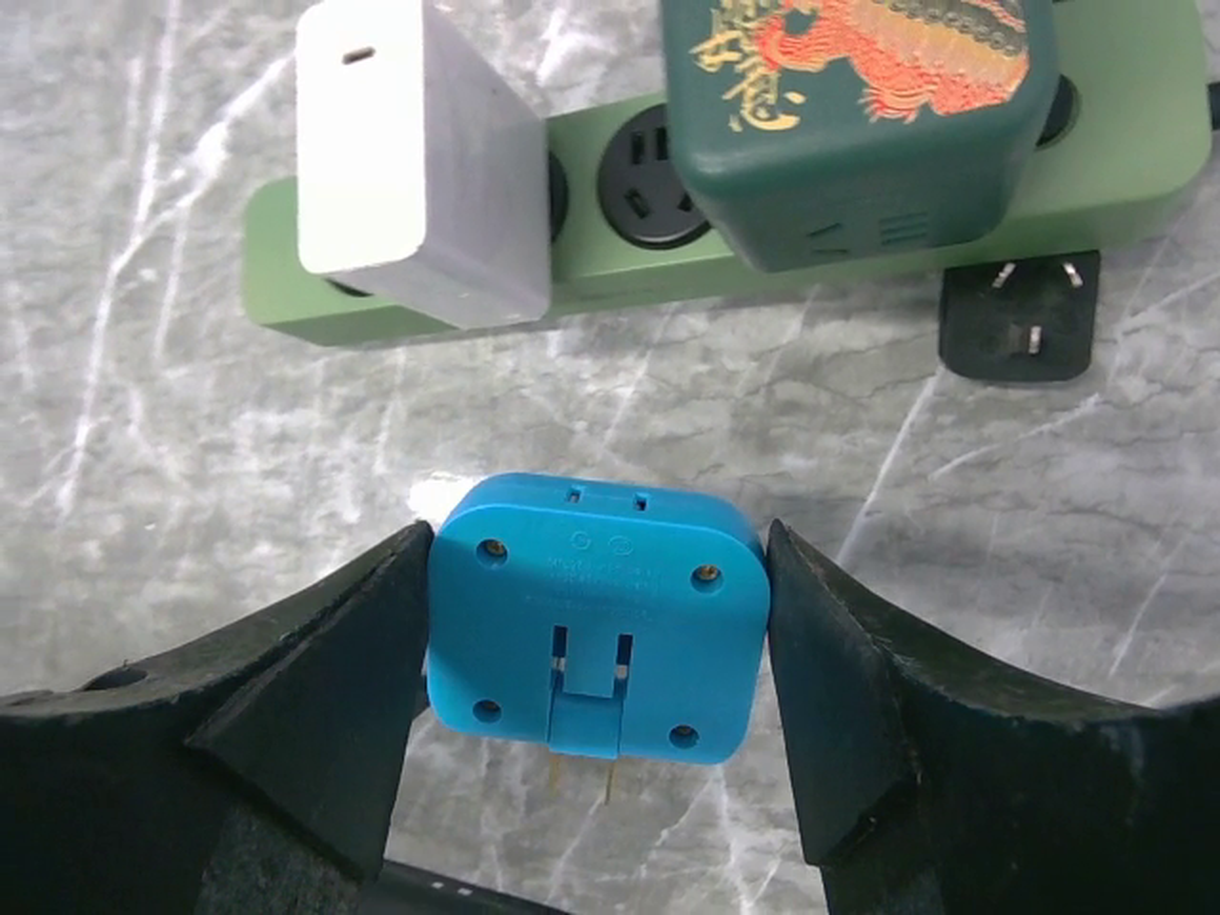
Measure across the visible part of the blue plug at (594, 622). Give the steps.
True size ≈ 5.6 cm
Endpoints: (578, 754), (611, 483)
Size in pixels = √((611 - 578)² + (754 - 483)²) = 273 px
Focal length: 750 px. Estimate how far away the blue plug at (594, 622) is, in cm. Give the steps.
Distance = focal length × true size / size in pixels = 750 × 5.6 / 273 = 15.4 cm
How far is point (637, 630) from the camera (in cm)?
14.1
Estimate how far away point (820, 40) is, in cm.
11.1
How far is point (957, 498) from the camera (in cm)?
20.9
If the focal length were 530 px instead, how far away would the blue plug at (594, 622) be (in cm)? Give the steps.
Distance = focal length × true size / size in pixels = 530 × 5.6 / 273 = 10.9 cm
